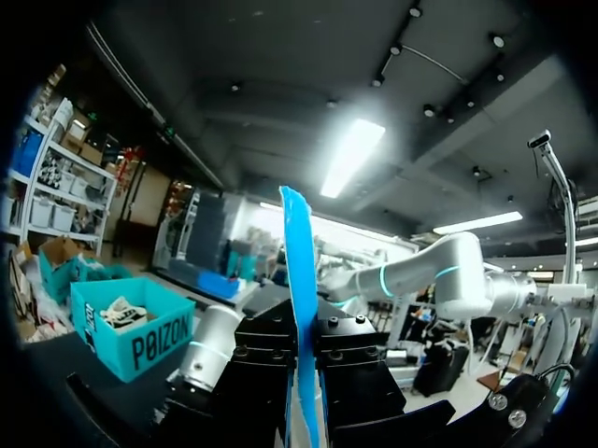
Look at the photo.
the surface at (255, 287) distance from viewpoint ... 2.08 meters
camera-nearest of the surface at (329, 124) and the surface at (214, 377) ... the surface at (214, 377)
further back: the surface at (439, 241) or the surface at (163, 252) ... the surface at (163, 252)
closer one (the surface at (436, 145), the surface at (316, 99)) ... the surface at (436, 145)
